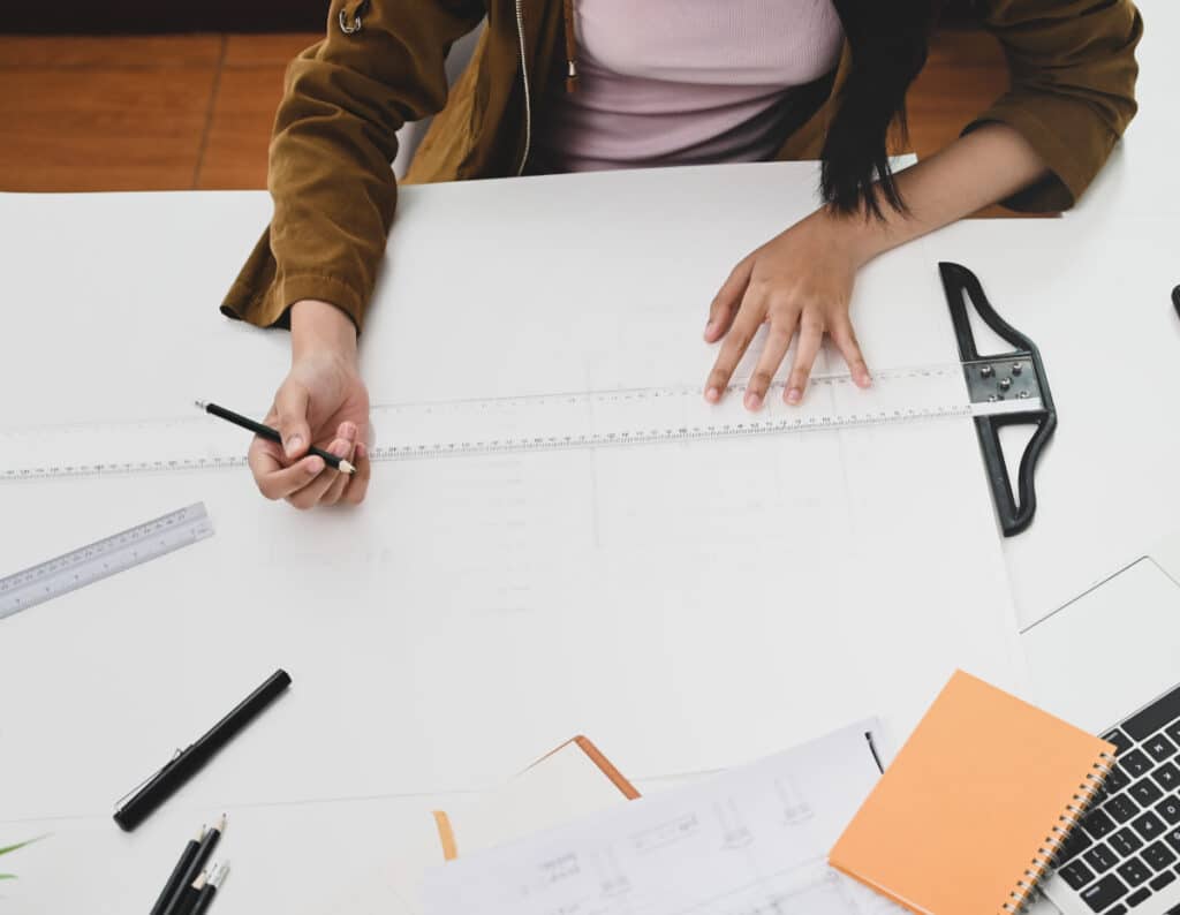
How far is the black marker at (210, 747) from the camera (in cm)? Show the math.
Edges: (117, 825), (287, 672)
Actual span parallel to the image plane: about 15.8 cm
Apparent span = sqrt((287 - 117)^2 + (825 - 672)^2) = 229 px
Focal length: about 1040 px
Depth = focal length * actual span / apparent span = 1040 * 15.8 / 229 = 71.8 cm
